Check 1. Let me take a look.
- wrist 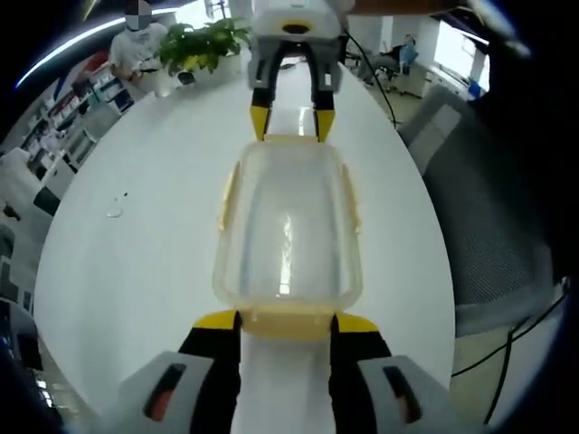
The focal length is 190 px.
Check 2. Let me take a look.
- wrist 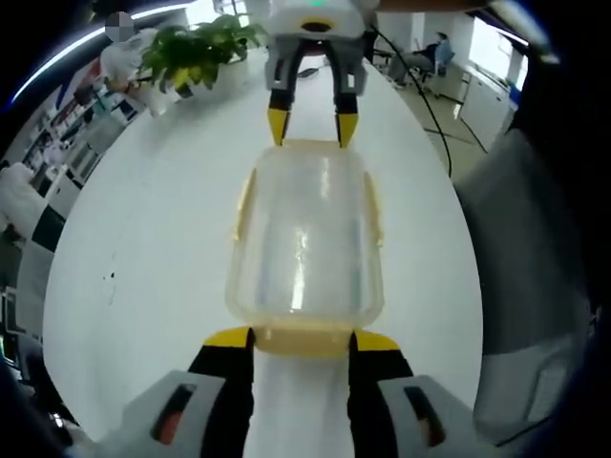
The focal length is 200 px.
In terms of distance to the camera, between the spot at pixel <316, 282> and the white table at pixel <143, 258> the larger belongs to the white table at pixel <143, 258>.
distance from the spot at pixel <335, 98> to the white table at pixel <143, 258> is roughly 34.7 cm
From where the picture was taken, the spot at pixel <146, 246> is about 25.9 cm away.
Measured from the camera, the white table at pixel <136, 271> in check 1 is 21.6 cm away.
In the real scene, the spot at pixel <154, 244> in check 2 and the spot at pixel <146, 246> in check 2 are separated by 2.0 cm, point to point.
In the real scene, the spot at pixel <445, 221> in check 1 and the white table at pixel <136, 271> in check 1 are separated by 55.6 cm, point to point.
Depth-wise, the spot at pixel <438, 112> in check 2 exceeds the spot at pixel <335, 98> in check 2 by 166.7 cm.
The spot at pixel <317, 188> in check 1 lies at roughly 20.7 cm from the camera.
